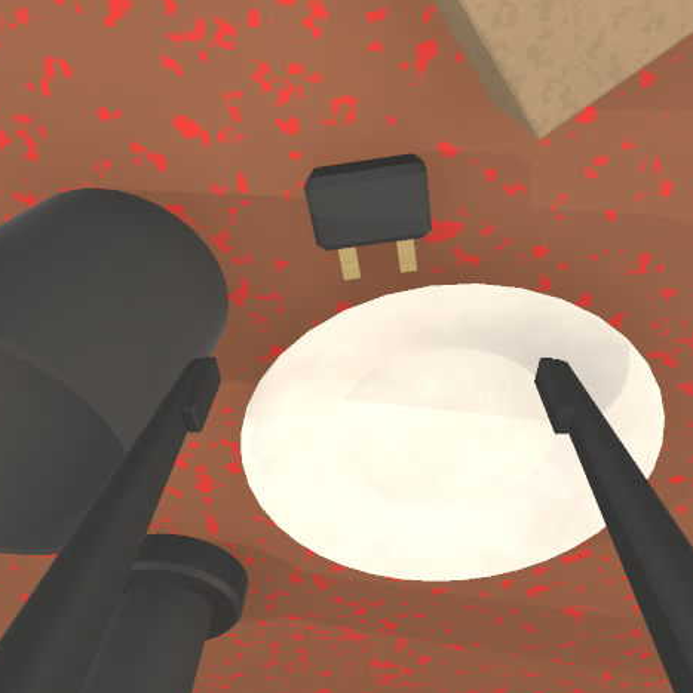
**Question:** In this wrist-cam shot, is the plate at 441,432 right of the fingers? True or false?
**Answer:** true

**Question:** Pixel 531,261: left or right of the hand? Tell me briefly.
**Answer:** Right, as far as I can tell.

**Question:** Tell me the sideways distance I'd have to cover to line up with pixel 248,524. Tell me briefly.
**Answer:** 7 centimetres left or so.

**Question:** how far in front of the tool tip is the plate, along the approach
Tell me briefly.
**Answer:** Something like 9 centimetres.

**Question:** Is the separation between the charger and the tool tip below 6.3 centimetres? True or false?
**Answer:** false

